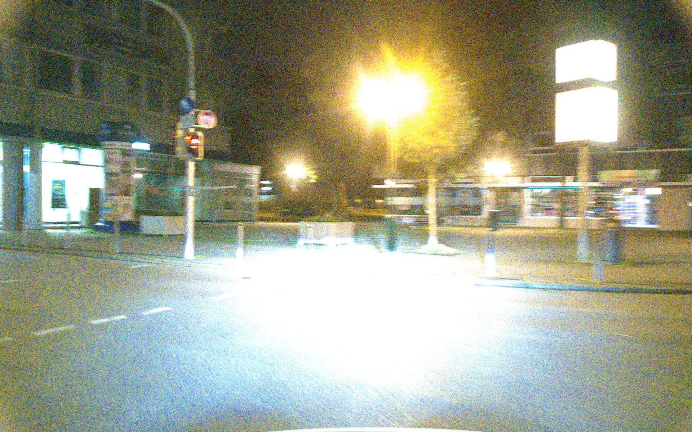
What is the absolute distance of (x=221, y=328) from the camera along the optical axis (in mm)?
6958

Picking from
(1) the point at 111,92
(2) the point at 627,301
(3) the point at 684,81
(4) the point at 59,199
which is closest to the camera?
(2) the point at 627,301

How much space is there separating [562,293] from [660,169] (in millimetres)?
27481

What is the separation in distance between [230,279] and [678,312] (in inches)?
293

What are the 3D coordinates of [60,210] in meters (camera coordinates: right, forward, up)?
(-12.83, 25.59, 0.09)

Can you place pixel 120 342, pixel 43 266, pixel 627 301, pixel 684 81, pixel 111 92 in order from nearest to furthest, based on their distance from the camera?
pixel 120 342, pixel 627 301, pixel 43 266, pixel 111 92, pixel 684 81

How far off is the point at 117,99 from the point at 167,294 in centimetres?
2072

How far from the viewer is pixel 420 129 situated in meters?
16.2

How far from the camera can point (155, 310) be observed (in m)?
7.89

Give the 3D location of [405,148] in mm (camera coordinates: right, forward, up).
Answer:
(1523, 16517, 1728)

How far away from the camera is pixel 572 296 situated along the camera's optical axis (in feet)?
32.0

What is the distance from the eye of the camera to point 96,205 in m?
26.2

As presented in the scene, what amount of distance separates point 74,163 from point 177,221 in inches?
282

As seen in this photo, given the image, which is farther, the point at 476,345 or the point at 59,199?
the point at 59,199

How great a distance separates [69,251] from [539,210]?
2968cm

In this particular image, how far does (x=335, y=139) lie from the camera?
34.7 meters

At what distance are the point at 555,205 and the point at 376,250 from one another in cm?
2400

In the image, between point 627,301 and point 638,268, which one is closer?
point 627,301

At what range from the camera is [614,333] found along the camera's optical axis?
22.8 ft

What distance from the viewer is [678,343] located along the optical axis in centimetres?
650

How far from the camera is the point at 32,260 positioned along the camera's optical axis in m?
13.6

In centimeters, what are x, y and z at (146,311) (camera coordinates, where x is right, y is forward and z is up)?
(-279, 790, -128)

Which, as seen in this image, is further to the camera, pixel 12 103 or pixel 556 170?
pixel 556 170
